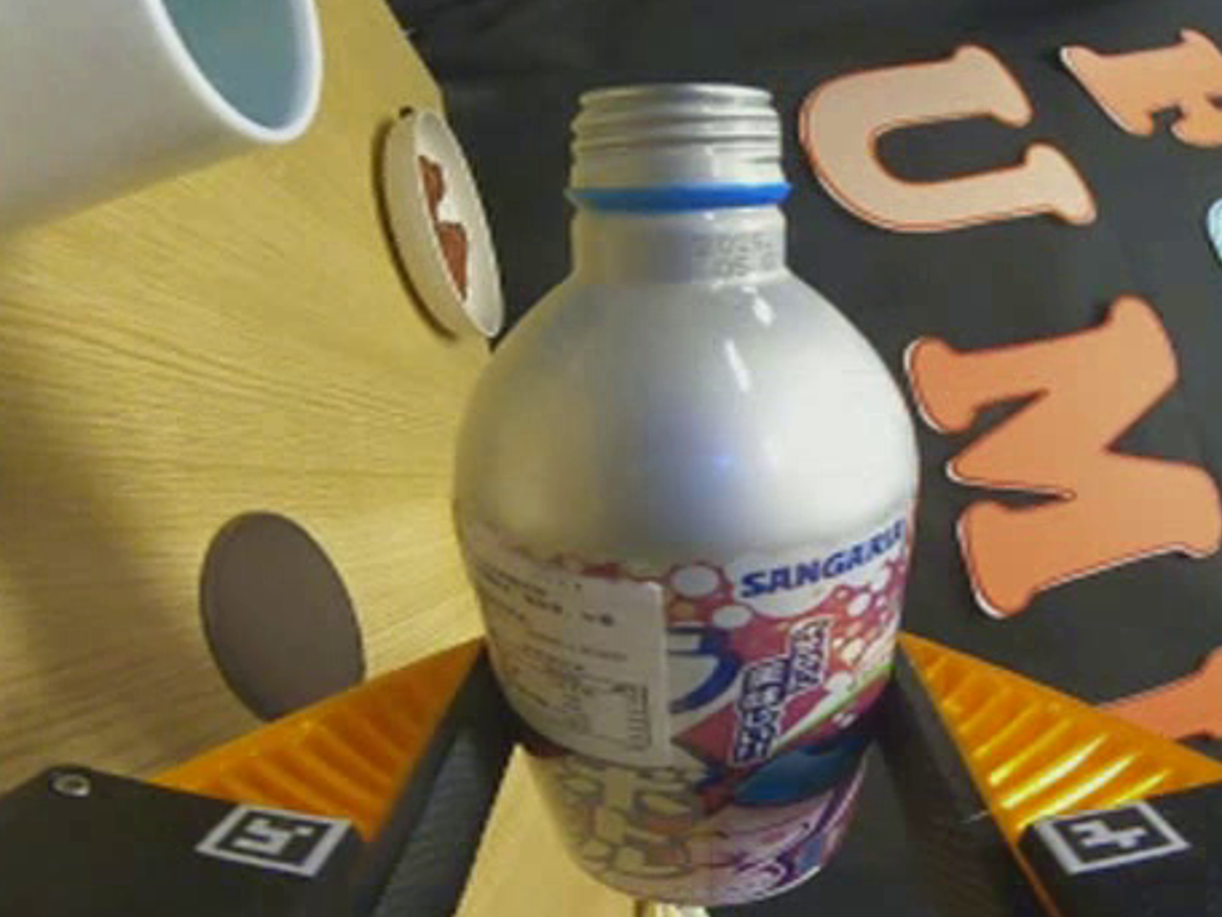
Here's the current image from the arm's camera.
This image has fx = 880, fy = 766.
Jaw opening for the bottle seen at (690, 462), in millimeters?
59 mm
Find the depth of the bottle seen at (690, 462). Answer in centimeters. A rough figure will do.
10 cm
